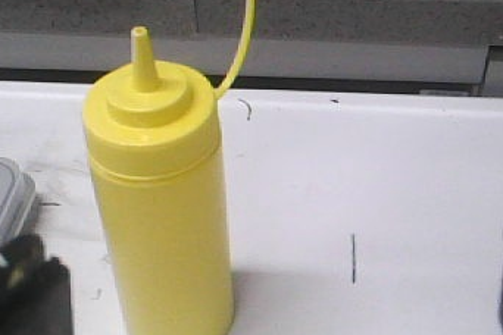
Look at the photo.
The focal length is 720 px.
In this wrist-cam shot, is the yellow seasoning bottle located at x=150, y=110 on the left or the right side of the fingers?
left
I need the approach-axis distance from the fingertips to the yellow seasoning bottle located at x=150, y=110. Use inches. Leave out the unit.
7.2
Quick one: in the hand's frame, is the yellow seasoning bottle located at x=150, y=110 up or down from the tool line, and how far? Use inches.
1.9 down
